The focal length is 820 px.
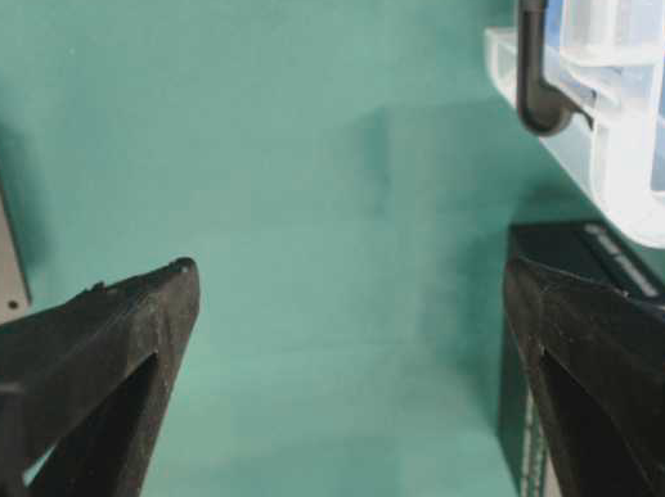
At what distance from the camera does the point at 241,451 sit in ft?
1.558

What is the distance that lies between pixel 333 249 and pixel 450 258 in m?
0.063

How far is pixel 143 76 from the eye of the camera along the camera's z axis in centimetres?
37.6

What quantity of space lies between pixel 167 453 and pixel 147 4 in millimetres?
252

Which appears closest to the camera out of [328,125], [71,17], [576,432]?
[576,432]

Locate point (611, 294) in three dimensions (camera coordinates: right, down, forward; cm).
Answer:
(4.5, 0.7, 13.2)

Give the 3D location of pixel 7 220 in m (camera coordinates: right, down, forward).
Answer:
(-0.150, -0.013, 0.380)

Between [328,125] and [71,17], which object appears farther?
[328,125]

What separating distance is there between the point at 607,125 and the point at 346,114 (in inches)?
6.85

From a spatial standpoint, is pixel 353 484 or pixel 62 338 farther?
pixel 353 484

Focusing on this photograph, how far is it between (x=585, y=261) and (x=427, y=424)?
142mm

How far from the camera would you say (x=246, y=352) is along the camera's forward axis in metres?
0.446

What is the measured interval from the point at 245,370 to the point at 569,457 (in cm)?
33.4

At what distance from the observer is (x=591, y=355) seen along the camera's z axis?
0.378 feet

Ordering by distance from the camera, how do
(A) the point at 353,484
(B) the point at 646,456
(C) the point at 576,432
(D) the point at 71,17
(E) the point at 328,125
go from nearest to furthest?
(B) the point at 646,456 < (C) the point at 576,432 < (D) the point at 71,17 < (E) the point at 328,125 < (A) the point at 353,484

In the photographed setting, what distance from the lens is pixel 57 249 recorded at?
40.9 cm

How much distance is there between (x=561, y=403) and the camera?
5.36 inches

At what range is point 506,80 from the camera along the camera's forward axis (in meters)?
0.365

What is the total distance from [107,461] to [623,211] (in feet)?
0.575

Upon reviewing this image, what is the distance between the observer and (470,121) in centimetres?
40.0

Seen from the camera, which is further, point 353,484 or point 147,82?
point 353,484

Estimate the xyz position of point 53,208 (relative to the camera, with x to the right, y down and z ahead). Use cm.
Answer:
(-13.6, -1.9, 40.0)

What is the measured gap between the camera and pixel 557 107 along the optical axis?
28.6cm
